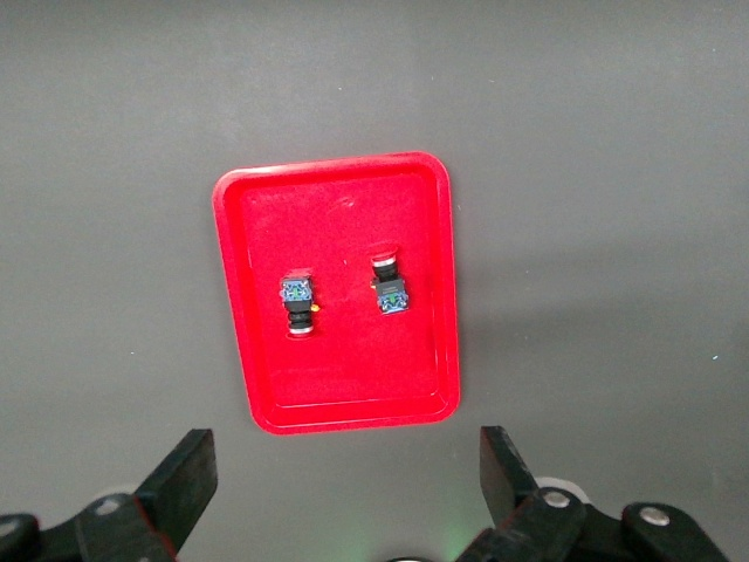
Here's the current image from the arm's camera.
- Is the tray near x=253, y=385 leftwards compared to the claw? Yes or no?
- Yes
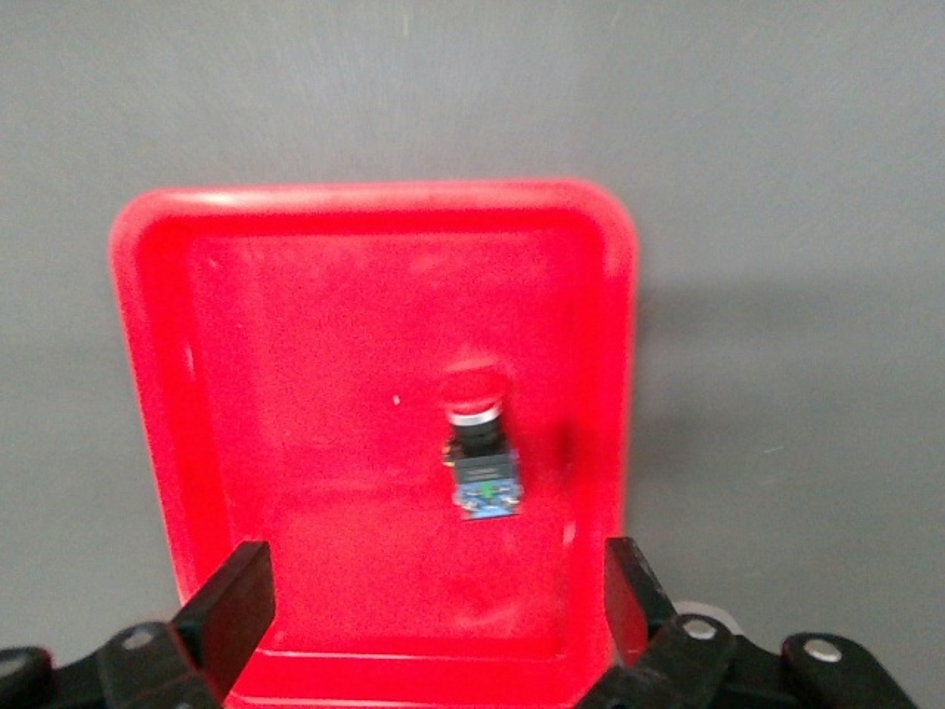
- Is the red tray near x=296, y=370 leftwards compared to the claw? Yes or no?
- Yes
